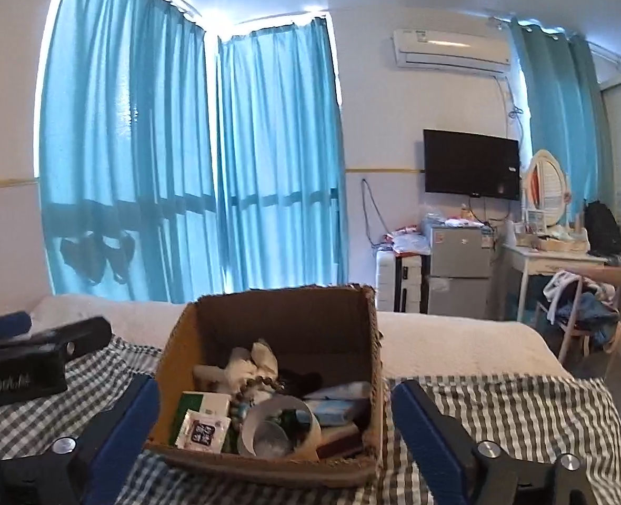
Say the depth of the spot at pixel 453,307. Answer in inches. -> The spot at pixel 453,307 sits about 72 in away.
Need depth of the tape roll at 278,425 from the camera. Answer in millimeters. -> The tape roll at 278,425 sits about 340 mm away.
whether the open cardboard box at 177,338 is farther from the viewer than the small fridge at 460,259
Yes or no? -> No.
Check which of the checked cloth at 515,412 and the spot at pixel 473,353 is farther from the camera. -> The spot at pixel 473,353 is the more distant one.
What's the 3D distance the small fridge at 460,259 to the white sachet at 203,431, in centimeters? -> 179 cm or so.
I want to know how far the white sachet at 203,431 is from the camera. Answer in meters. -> The camera is 0.34 m from the white sachet at 203,431.
